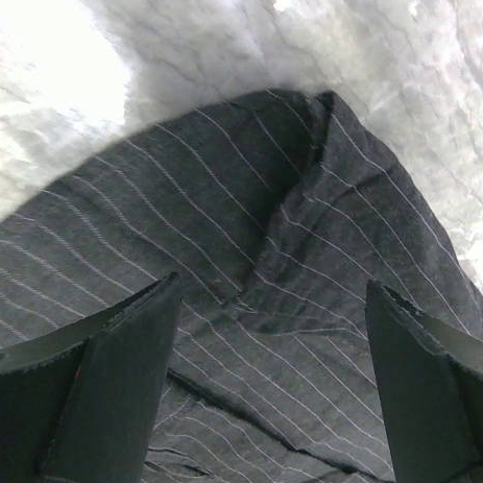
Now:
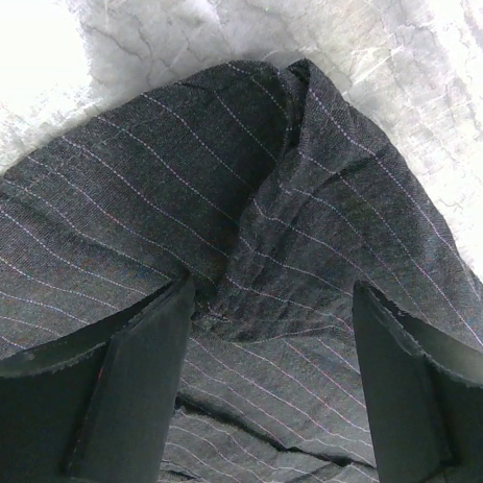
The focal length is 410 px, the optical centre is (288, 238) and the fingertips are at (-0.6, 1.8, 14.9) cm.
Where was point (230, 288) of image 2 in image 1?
[257, 282]
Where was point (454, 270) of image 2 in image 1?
[454, 277]
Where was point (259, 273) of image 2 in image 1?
[282, 271]
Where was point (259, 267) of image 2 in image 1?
[282, 266]
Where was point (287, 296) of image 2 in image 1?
[305, 294]
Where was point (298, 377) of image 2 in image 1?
[310, 377]
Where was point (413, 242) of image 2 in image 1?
[417, 250]
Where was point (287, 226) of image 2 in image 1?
[308, 231]
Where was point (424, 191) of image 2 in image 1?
[427, 205]
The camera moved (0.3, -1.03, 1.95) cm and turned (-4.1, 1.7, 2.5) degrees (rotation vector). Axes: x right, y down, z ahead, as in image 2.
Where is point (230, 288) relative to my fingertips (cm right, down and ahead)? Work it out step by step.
Match in image 1: (257, 282)
Lens distortion: small
Corrected for the turn = (257, 282) rotated by (4.1, -1.7, -2.5) degrees = (246, 254)
Shift in y = 254 - 288 = -34 px
Pixels from centre = 254 - 238 = 16 px
Depth = (focal length × move down - pixels from centre × move ahead) / shift = (410 × (-1.03) - 16 × 1.95) / (-34) = (-422.3 - 31.2) / (-34) = -453.5 / (-34) = 13.3 cm
Right of the camera = (x - centre x) × depth / focal length = (230 - 288) × 13.3 / 410 = -1.9 cm
Down from the camera = (y - centre y) × depth / focal length = (288 - 238) × 13.3 / 410 = 1.6 cm
Offset = (right, down, depth) - fingertips = (-1.9, 1.6, 13.3) - (-0.6, 1.8, 14.9) = (-1.3, -0.2, -1.6) cm
If I closed now, would that point be between the fingertips? maybe
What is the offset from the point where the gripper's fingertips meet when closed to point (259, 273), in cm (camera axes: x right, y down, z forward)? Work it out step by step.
Match in image 1: (282, 271)
Lens distortion: small
Corrected for the turn = (282, 271) rotated by (4.1, -1.7, -2.5) degrees = (271, 242)
Shift in y = 242 - 273 = -31 px
Pixels from centre = 242 - 238 = 4 px
Depth = (focal length × move down - pixels from centre × move ahead) / shift = (410 × (-1.03) - 4 × 1.95) / (-31) = (-422.3 - 7.8) / (-31) = -430.1 / (-31) = 13.9 cm
Right of the camera = (x - centre x) × depth / focal length = (259 - 288) × 13.9 / 410 = -1.0 cm
Down from the camera = (y - centre y) × depth / focal length = (273 - 238) × 13.9 / 410 = 1.2 cm
Offset = (right, down, depth) - fingertips = (-1.0, 1.2, 13.9) - (-0.6, 1.8, 14.9) = (-0.4, -0.6, -1.0) cm
If I closed now, would that point be between the fingertips? maybe
